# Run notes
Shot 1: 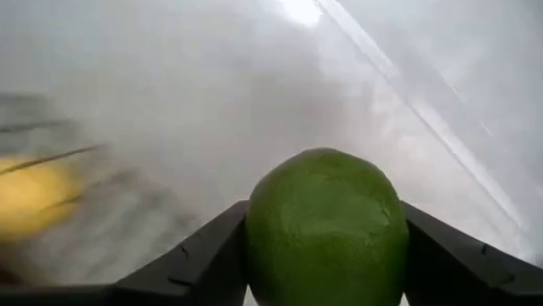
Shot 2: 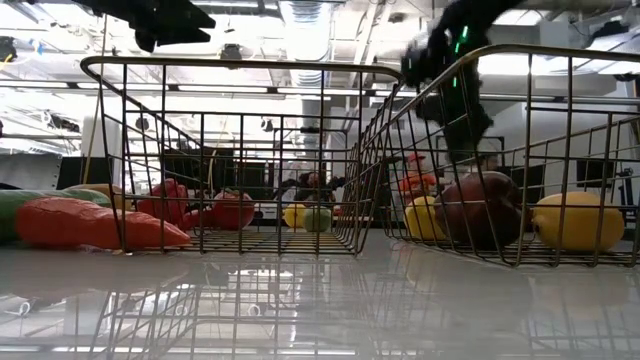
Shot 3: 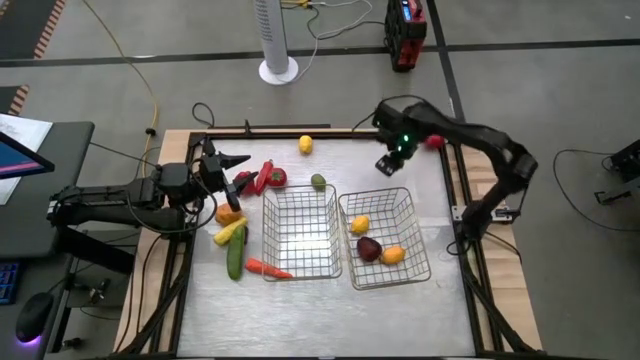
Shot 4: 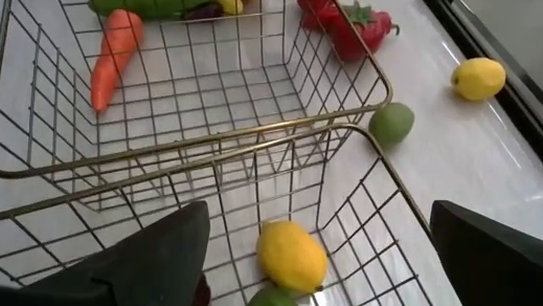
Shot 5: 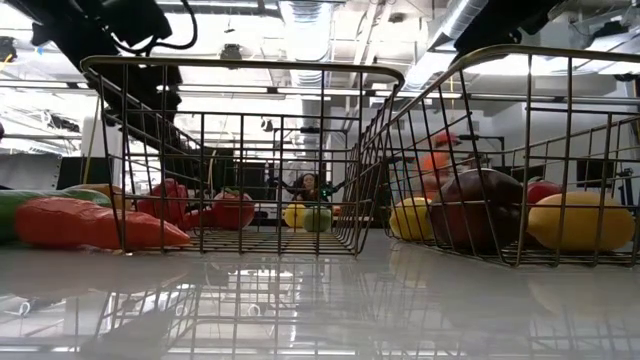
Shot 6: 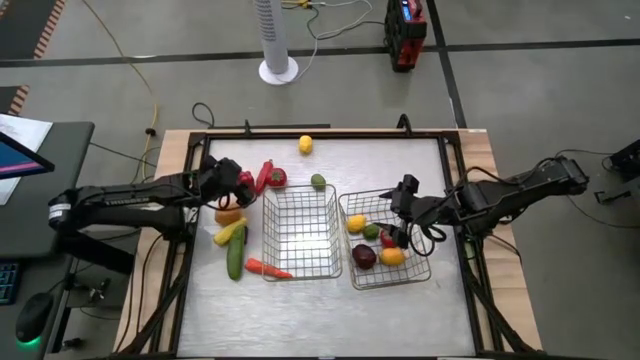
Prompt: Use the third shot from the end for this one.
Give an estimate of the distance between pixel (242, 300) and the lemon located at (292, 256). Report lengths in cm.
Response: I get 7 cm.

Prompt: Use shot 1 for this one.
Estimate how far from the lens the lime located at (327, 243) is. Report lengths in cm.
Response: It's 8 cm away.

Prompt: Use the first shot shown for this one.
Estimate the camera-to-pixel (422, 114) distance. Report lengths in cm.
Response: Roughly 22 cm from the viewpoint.

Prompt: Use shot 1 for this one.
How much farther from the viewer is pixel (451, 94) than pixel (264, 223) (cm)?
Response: The gap is 14 cm.

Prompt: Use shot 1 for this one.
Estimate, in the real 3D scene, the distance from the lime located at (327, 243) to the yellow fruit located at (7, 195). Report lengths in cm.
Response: Approximately 21 cm.

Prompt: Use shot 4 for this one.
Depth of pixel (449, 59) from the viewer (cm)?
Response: Its depth is about 48 cm.

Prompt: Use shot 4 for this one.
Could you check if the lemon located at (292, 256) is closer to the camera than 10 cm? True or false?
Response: False

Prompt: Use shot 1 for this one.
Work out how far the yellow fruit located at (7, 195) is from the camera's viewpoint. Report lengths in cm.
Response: About 20 cm from the camera.

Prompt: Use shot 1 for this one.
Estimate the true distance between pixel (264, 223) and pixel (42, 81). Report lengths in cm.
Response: Around 23 cm.

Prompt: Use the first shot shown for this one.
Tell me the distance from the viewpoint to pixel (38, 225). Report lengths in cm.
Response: About 21 cm from the camera.

